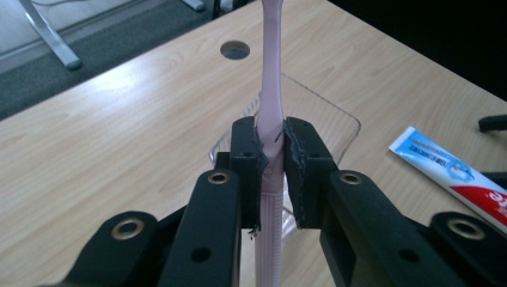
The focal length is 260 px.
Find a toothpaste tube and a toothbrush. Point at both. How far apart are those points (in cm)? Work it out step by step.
Toothpaste tube: pixel (469, 185), depth ≈ 29.4 cm
Toothbrush: pixel (269, 116), depth ≈ 9.6 cm
Offset across the image ≈ 24.7 cm
Depth offset = 29.4 - 9.6 = 19.8 cm
Straight-line distance = √(offset across the image² + depth offset²) = √(24.7² + 19.8²) = 31.7 cm
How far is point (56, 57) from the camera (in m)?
1.228
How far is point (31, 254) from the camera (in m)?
0.251
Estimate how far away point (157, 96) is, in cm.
36.5
